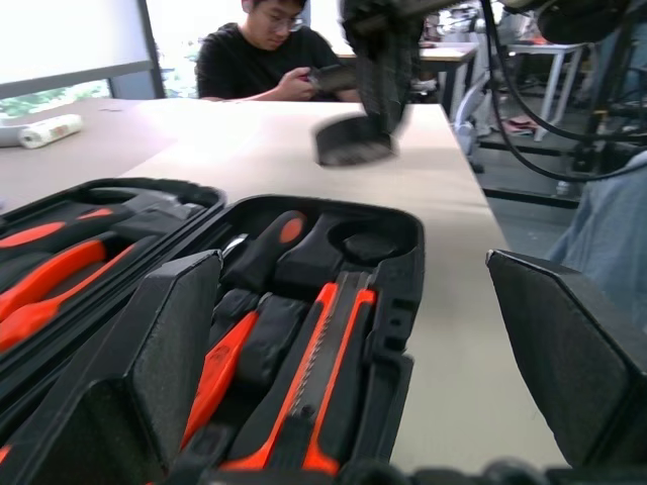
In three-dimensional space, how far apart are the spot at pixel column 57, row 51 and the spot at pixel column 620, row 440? approx. 115.3 cm
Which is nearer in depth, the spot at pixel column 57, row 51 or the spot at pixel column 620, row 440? the spot at pixel column 620, row 440
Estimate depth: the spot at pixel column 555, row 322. approx. 7.4 cm
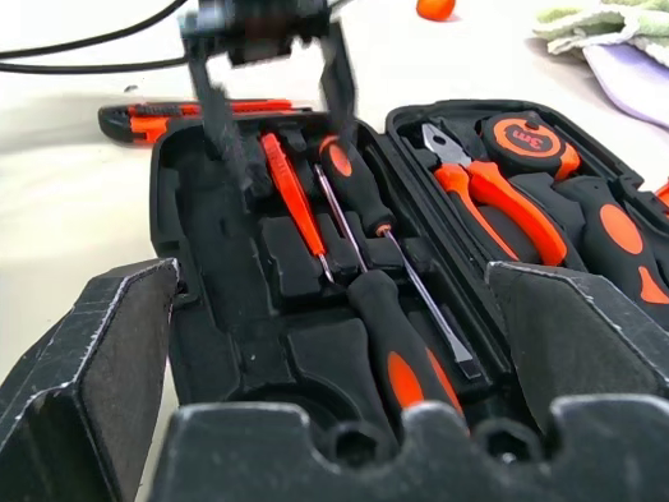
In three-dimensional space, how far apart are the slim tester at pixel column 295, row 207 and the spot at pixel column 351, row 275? approx. 5.2 cm
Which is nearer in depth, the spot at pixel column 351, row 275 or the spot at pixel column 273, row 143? the spot at pixel column 351, row 275
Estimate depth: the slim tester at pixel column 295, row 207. approx. 26.7 cm
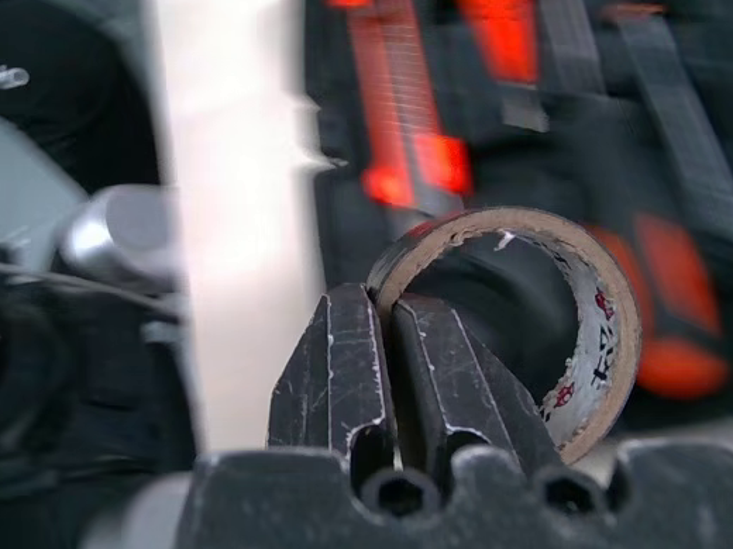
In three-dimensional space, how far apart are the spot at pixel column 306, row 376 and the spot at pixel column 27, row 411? approx. 30.6 cm
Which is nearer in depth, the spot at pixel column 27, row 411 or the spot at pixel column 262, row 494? the spot at pixel column 262, row 494
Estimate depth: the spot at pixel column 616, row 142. approx. 17.3 cm
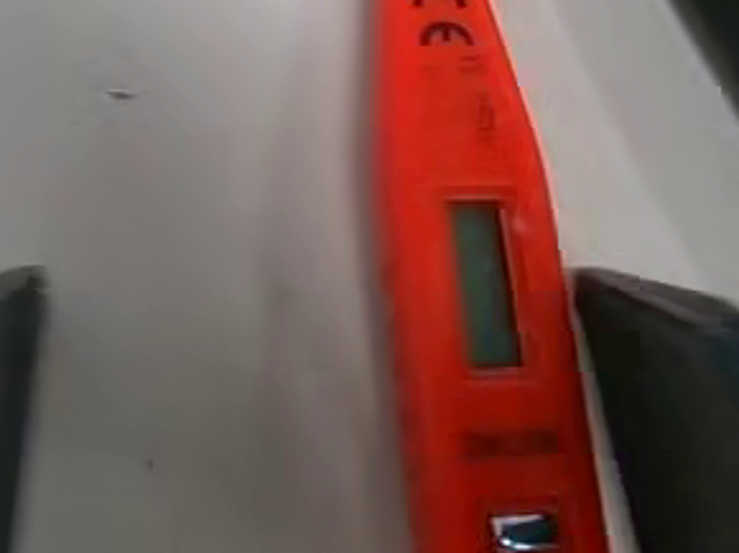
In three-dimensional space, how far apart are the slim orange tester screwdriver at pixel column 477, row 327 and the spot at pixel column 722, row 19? approx. 4.9 cm
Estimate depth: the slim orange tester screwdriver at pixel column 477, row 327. approx. 9.6 cm
